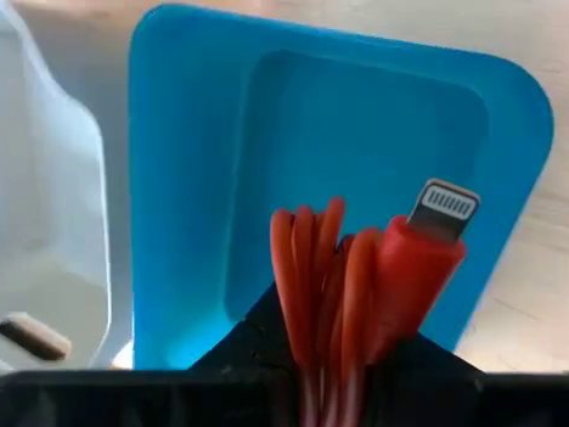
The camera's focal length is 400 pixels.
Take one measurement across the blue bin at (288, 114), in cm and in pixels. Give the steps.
Real size ≈ 15.9 cm
Edge pixels: (130, 186), (531, 186)
Size in the image = 531 − 130 = 401 px
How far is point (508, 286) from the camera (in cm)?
17.6
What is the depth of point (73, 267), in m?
0.309
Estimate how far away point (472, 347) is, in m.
0.194
